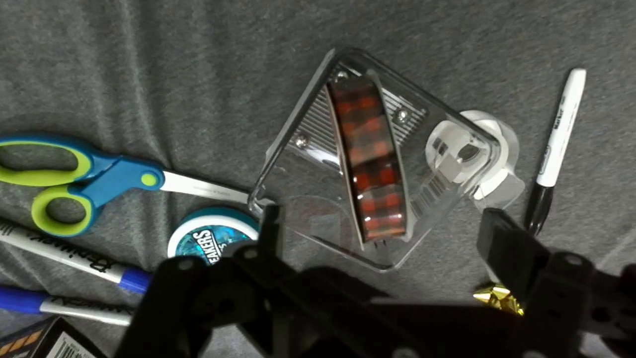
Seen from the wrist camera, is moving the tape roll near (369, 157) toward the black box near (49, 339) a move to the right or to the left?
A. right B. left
B
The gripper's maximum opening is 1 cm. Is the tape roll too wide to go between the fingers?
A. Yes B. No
A
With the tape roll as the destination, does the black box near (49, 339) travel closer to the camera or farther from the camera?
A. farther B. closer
B
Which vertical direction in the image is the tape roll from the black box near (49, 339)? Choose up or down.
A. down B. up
B
